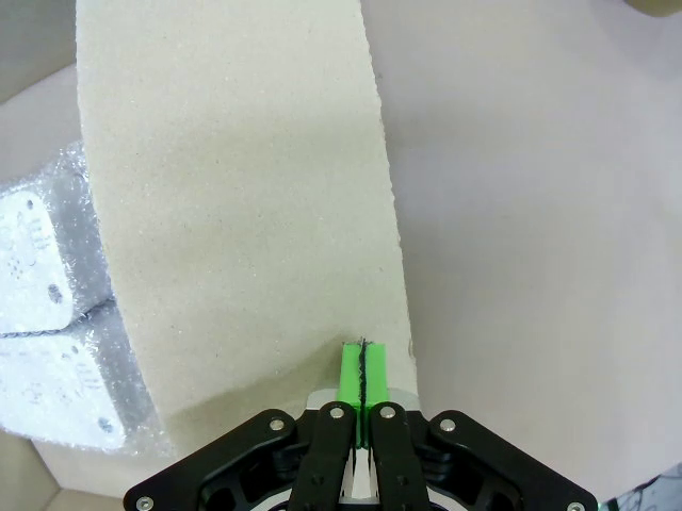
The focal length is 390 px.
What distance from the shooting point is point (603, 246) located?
0.203 m

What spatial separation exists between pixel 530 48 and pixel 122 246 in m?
0.225

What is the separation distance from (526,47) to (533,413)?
0.234 meters

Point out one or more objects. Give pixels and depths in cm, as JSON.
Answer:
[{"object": "table", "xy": [512, 213], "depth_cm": 20.0}]

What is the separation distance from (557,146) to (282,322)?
17.9cm

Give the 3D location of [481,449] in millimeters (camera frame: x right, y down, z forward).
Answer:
(35, 47, 86)

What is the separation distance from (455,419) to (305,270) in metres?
0.067

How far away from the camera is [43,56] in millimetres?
177

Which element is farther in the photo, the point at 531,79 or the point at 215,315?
the point at 531,79

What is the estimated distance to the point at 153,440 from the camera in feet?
0.780

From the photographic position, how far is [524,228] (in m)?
0.202

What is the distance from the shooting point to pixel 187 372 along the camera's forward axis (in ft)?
0.417

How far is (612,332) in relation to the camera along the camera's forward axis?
0.708ft

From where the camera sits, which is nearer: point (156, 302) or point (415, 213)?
point (156, 302)

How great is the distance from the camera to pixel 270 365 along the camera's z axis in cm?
13.4

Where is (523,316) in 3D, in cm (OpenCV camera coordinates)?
(11.0, 3.1, 21.4)

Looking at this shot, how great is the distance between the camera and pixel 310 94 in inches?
4.57

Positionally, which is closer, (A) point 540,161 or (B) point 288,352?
(B) point 288,352
